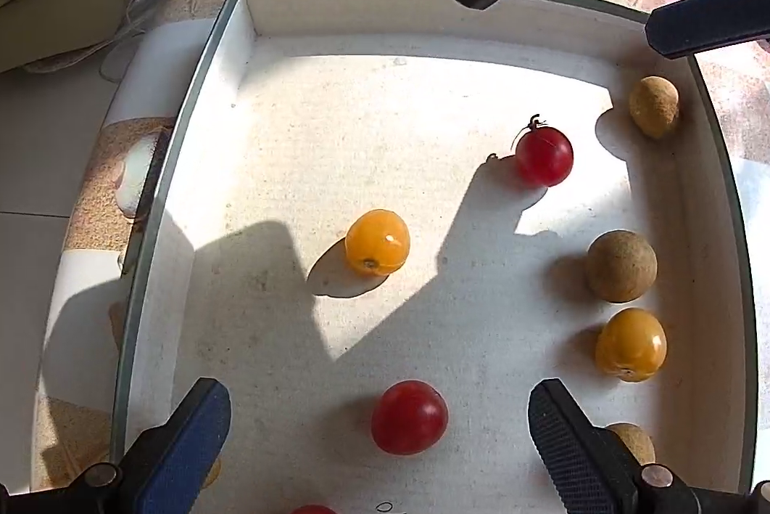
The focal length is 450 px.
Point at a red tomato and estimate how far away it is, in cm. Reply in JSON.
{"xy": [408, 417], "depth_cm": 12.5}
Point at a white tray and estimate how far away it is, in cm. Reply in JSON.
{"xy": [715, 232], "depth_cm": 14.0}
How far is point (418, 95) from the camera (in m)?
0.182
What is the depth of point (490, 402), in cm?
14.3
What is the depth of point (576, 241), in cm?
15.9
